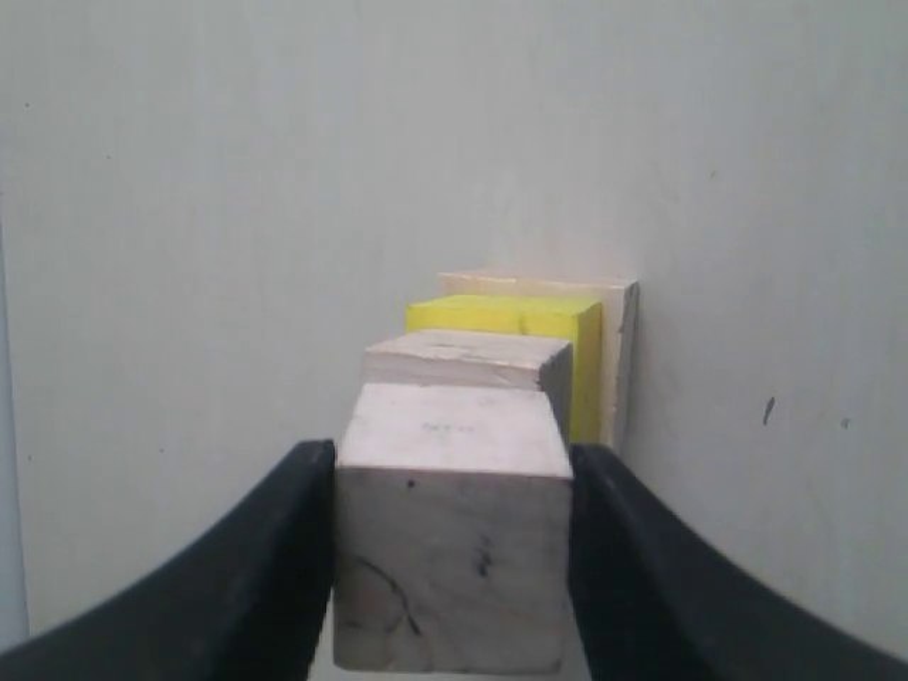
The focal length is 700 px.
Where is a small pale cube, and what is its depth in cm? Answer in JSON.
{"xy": [456, 474], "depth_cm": 10.5}
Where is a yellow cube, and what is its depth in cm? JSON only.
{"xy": [559, 318], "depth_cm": 22.1}
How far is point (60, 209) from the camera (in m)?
0.460
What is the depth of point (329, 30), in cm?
38.7
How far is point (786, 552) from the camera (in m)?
0.335
